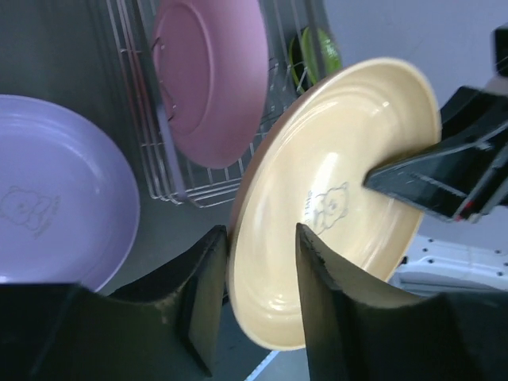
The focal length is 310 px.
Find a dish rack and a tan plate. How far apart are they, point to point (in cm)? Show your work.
Dish rack: at (177, 180), depth ≈ 29.3 cm
Tan plate: at (371, 114), depth ≈ 20.9 cm
Offset across the image ≈ 15.8 cm
Depth offset = 29.3 − 20.9 = 8.4 cm
Distance = √(offset across the image² + depth offset²) = √(15.8² + 8.4²) = 17.9 cm
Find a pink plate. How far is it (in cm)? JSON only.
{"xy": [210, 48], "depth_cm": 25.6}
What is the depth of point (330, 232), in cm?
23.1
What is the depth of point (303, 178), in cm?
19.7
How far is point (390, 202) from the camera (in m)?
0.260
